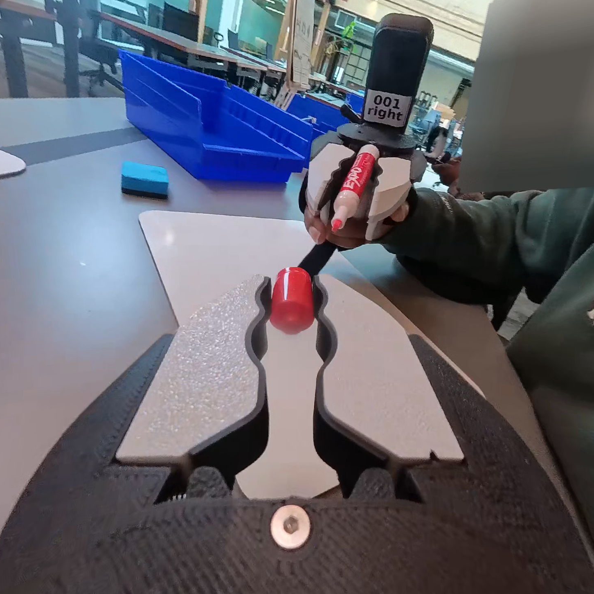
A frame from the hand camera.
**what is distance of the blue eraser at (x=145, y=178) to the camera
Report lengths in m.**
0.379

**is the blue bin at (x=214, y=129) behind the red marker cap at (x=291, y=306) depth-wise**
Yes

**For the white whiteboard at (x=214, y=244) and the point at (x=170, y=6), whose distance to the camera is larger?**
point at (x=170, y=6)

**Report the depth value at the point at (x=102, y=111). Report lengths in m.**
0.605

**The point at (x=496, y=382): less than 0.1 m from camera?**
No

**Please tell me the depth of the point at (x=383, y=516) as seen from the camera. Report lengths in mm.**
51

